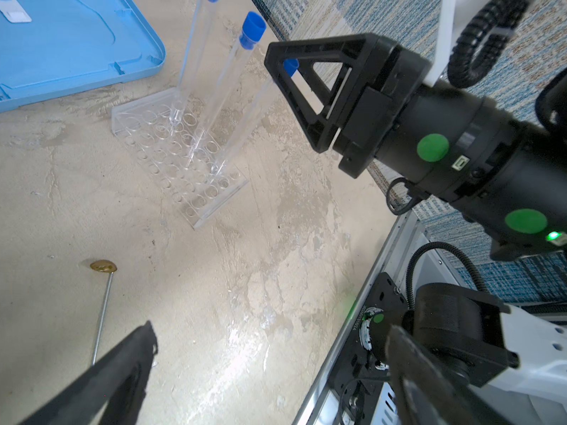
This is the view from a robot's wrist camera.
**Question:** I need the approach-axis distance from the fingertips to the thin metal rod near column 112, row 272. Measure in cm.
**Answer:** Looks like 10.5 cm.

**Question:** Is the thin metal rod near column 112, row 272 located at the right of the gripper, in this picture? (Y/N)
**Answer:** N.

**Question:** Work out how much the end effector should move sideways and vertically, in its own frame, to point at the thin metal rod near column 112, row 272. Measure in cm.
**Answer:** Go 13.8 cm to the left and 5.7 cm down.

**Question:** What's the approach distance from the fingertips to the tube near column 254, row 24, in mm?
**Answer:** Roughly 151 mm ahead of the tips.

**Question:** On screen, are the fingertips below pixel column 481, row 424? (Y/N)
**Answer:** N.

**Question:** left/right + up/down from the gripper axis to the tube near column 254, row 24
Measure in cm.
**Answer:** The in-plane displacement from the gripper axis to the tube near column 254, row 24 amounts to 0.9 cm to the left and 12.0 cm up.

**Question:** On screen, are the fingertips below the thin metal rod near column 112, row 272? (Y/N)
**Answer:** Y.

